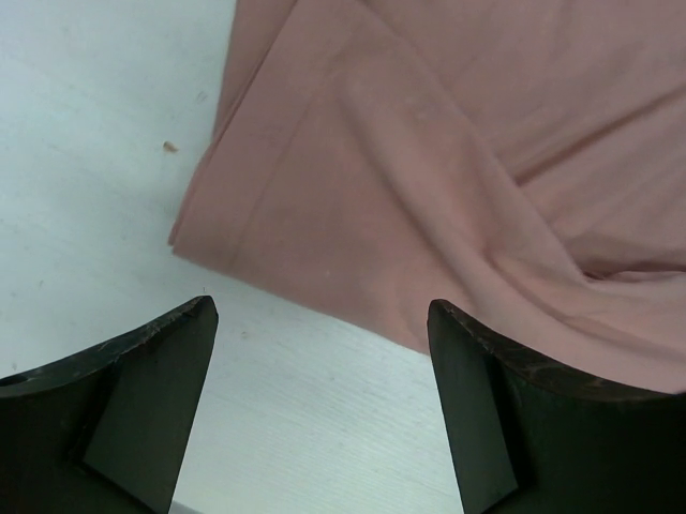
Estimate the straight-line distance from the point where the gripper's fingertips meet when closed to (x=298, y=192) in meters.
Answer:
0.074

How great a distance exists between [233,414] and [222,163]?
14.7cm

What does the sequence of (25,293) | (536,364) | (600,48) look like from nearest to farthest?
(536,364), (600,48), (25,293)

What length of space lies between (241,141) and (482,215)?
0.121 m

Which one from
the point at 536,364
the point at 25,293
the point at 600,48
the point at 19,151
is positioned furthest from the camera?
the point at 25,293

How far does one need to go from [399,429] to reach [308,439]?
55 mm

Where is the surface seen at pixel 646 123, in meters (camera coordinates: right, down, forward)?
(0.143, -0.063, 0.191)

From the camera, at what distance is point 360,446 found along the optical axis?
0.253m

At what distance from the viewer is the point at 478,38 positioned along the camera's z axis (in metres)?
0.185

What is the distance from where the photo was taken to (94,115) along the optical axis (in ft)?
0.662

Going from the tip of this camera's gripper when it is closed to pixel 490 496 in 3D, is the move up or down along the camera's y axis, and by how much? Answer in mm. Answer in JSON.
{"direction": "down", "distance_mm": 34}

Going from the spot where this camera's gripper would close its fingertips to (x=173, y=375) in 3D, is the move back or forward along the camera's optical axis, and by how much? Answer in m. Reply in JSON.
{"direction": "back", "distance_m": 0.036}

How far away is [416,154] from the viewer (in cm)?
19.9

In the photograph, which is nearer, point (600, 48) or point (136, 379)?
point (136, 379)

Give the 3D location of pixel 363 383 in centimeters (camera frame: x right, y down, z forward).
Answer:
(1.7, 7.0, 24.0)

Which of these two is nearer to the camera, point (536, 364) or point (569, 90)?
point (536, 364)

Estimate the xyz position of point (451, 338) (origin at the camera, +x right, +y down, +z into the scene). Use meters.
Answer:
(0.033, 0.022, 0.119)

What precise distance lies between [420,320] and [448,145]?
0.087 m

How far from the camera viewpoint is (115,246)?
0.726ft

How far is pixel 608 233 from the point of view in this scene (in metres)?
0.208

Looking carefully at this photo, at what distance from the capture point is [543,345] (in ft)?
0.693

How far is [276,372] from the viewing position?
240 mm

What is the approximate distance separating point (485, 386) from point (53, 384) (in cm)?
8.5

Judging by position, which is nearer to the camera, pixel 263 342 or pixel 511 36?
pixel 511 36

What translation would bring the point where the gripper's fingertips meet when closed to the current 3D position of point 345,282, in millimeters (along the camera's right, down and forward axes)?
(11, -6, 58)

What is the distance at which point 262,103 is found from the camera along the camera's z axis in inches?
7.71

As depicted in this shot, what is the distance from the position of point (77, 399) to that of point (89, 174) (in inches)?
6.81
